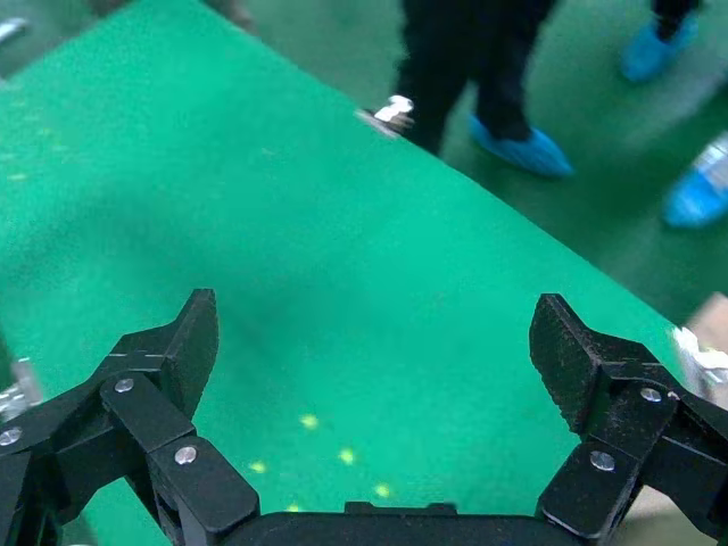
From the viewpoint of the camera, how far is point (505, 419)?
476 mm

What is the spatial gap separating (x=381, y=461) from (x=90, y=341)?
0.40 metres

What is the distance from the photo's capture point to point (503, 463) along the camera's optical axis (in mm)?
462

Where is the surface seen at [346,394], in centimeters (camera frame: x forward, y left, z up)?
(52.2, 1.9, -12.8)

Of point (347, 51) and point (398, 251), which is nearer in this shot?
point (398, 251)

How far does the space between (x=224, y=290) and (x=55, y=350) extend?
24.2cm

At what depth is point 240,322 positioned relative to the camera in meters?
0.59

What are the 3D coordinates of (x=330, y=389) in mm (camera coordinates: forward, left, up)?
(528, 36, -125)

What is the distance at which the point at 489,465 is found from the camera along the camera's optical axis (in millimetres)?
463

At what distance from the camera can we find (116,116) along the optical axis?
2.669 feet

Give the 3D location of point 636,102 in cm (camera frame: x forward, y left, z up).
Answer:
(146.6, -79.1, 49.5)

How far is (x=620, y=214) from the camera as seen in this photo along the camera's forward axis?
132.4 cm

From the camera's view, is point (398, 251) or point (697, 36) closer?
point (398, 251)

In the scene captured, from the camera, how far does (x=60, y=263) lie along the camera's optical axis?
69.6 cm

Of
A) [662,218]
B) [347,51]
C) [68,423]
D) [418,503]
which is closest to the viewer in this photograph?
[68,423]

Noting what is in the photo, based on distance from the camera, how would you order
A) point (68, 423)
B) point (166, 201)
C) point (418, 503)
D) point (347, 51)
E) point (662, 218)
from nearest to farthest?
point (68, 423), point (418, 503), point (166, 201), point (662, 218), point (347, 51)

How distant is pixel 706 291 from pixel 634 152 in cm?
43.4

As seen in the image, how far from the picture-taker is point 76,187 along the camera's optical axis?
0.76 m

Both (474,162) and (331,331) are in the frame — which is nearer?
(331,331)

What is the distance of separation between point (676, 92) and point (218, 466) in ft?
5.73

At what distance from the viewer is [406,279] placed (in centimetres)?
55.7

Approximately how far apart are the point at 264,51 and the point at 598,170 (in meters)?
1.01

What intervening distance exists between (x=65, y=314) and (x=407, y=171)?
0.49 m
